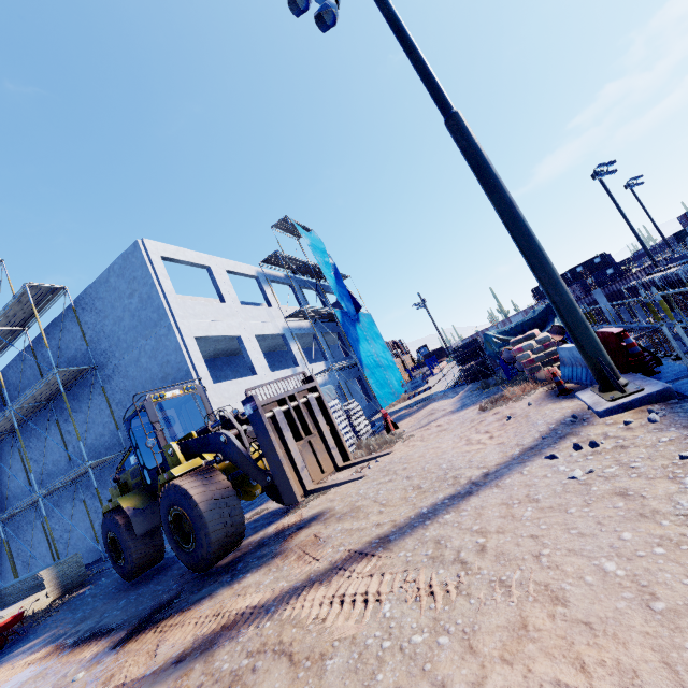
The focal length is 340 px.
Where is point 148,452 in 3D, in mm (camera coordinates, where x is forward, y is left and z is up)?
(10227, 5800, -3212)

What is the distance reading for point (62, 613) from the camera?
9.64 m

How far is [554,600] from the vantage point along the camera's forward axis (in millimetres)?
2475

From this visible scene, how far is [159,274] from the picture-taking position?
14.5 metres

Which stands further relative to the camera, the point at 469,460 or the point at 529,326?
the point at 529,326

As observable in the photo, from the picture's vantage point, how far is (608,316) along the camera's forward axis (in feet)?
114

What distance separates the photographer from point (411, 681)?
7.76 feet

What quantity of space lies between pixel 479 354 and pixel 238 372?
47.1 feet

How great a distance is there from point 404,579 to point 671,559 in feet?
7.32

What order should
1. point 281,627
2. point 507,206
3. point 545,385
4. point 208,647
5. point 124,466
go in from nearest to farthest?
point 281,627
point 208,647
point 507,206
point 545,385
point 124,466

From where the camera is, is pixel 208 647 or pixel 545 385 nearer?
pixel 208 647

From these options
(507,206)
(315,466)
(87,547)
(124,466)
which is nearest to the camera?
(507,206)

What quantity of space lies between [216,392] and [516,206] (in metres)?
12.4

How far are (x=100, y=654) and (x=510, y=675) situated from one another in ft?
21.8

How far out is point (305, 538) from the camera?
246 inches

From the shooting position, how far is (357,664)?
2.73 meters

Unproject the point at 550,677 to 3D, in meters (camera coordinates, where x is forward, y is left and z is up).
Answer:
(1.95, -1.17, -1.89)

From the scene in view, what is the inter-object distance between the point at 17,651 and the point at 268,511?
20.0 feet

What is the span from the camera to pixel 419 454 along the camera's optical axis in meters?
8.23

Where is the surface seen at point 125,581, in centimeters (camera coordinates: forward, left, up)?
(988, 628, -681)

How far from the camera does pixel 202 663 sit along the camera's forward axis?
12.4 ft

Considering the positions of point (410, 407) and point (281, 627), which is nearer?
point (281, 627)

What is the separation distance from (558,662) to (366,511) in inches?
176
